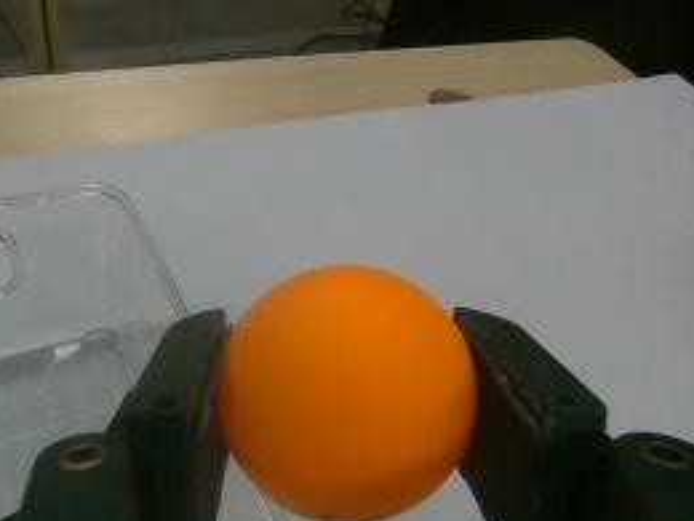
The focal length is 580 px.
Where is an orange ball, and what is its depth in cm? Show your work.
Position in the image: (348, 380)
Endpoints: (255, 302), (438, 485)
Apparent span = √((438 − 255)² + (485 − 302)²) = 259 px
True span ≈ 3.4 cm
Depth = focal length × true span / apparent span = 580 × 3.4 / 259 = 7.6 cm
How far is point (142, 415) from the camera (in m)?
0.066
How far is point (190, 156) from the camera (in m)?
0.322
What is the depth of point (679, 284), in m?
0.347
